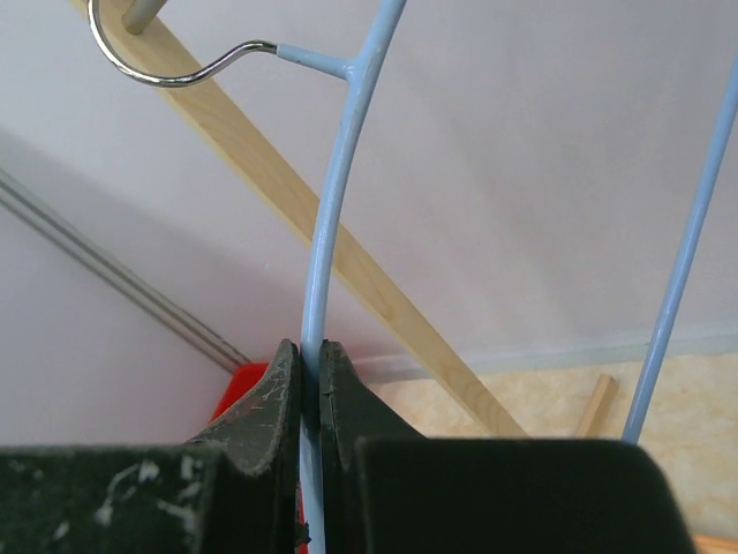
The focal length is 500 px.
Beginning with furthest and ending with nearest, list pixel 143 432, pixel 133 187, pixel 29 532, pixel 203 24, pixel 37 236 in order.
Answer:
pixel 143 432
pixel 37 236
pixel 133 187
pixel 203 24
pixel 29 532

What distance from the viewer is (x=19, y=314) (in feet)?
2.221

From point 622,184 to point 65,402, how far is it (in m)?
0.768

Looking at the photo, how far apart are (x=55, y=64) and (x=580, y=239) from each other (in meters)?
0.582

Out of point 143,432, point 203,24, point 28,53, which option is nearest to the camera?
point 203,24

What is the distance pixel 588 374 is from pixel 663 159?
27.1 cm

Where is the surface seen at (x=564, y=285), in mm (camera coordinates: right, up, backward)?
(217, -10, -573)

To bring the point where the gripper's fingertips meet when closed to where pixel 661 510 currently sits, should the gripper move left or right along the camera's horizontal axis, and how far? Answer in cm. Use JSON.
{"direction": "right", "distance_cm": 3.4}

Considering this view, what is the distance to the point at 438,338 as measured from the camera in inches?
14.92

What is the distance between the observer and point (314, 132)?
50.4cm

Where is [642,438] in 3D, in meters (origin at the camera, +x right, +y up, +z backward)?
(0.276, -0.163, -0.520)

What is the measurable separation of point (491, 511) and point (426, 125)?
46.3cm

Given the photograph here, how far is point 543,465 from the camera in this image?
3.4 cm

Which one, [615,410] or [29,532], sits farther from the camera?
[615,410]

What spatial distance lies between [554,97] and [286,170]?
0.249 m

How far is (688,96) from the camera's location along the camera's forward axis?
15.29 inches

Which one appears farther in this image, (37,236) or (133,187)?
(37,236)

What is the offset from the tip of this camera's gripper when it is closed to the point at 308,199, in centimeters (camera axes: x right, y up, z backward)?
(-2.1, 6.8, -14.9)

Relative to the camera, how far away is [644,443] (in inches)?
20.38

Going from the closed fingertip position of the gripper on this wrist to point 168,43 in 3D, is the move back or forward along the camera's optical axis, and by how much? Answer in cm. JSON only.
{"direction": "forward", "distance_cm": 9.3}

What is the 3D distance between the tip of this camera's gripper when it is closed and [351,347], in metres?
0.667

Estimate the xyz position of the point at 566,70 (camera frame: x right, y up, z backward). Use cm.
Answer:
(15.2, 15.9, -39.6)

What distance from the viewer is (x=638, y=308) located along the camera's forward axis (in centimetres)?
56.8

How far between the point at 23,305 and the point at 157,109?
0.386 meters

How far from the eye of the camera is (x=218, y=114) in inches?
10.23

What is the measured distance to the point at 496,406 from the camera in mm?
431
